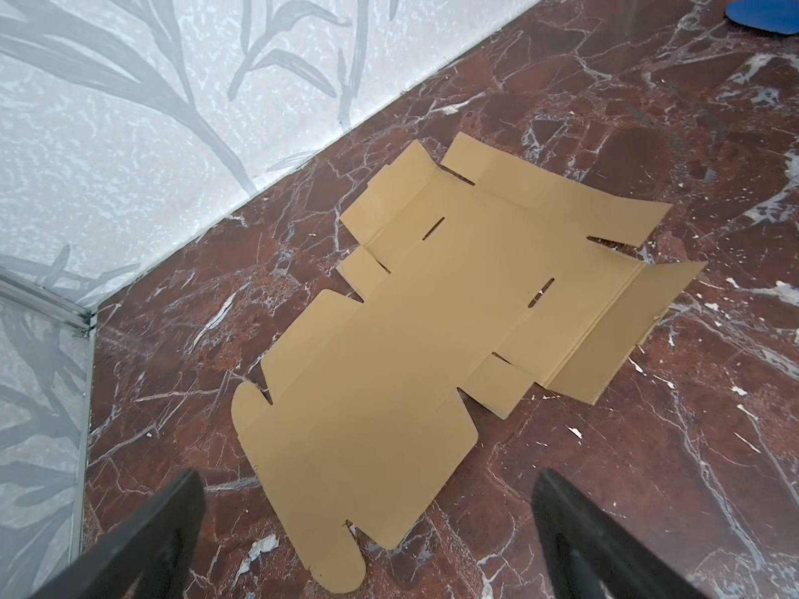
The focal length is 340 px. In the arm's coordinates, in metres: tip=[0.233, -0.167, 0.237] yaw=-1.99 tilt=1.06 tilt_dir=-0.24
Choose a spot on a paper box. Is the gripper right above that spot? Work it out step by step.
Paper box: at (408, 337)
Spot straight below the gripper: (452, 515)
Error right in the image ~ -0.025 m
Error up in the image ~ 0.156 m
Image right, in the arm's axes = (cos(yaw), sin(yaw)) = (cos(-1.99), sin(-1.99)) = (-0.407, -0.913)
Image up, in the arm's axes = (-sin(yaw), cos(yaw)) = (0.913, -0.407)
Move = error right * image right + error up * image up = -0.025 * (-0.407, -0.913) + 0.156 * (0.913, -0.407) = (0.153, -0.041) m
Target = tip + move = (0.233, -0.167) + (0.153, -0.041) = (0.386, -0.208) m
Distance to move = sqrt(0.153**2 + (-0.041)**2) = 0.158 m
Lined up (within 0.02 m)? 0.158 >= 0.02, so no
